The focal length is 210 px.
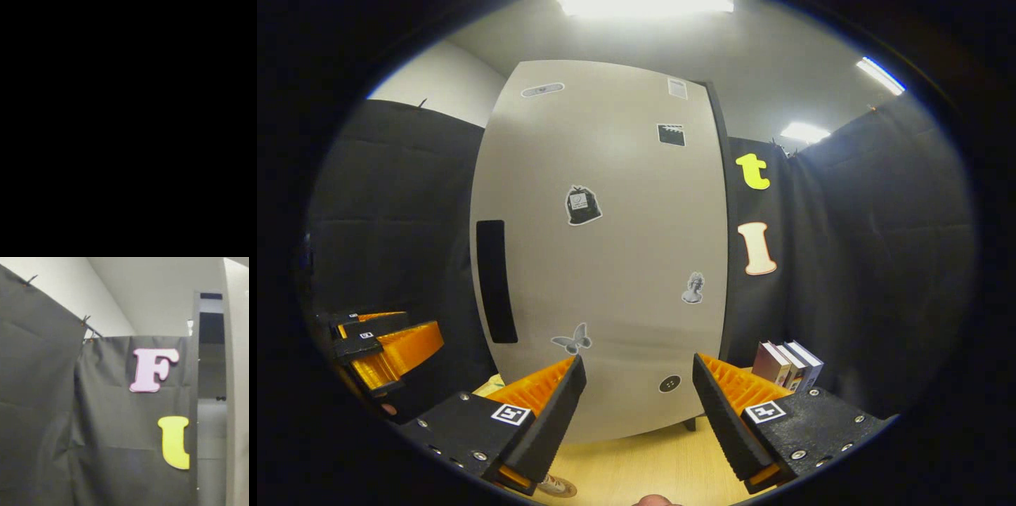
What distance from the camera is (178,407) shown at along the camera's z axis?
99.0 centimetres

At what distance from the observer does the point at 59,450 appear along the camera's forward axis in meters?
0.894

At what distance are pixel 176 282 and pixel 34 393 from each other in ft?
5.798

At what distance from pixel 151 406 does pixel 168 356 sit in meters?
0.338

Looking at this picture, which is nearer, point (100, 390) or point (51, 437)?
point (51, 437)

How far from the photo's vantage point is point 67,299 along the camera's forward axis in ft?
4.716

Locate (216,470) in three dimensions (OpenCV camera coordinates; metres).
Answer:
(0.259, 0.295, 0.501)

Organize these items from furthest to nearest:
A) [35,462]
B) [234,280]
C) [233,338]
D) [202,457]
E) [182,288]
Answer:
[182,288]
[35,462]
[202,457]
[234,280]
[233,338]

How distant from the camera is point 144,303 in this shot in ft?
7.595

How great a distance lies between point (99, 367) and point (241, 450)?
1037 millimetres

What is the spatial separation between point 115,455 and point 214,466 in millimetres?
519

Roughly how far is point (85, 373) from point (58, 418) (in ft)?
1.011

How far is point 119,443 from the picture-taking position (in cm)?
93.2

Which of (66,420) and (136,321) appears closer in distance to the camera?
(66,420)

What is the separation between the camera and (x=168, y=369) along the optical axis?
1.096m

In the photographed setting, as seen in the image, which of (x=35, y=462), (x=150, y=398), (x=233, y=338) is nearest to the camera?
(x=233, y=338)

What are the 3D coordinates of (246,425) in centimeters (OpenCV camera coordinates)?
(11.8, 4.7, 16.9)

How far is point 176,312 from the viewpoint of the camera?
2.395 metres

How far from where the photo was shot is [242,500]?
14.2 cm

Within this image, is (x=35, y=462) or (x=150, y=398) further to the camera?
(x=150, y=398)

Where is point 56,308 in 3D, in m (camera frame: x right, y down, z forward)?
(-0.407, -0.454, 1.021)

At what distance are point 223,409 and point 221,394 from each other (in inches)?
2.10

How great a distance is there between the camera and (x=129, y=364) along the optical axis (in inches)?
45.20
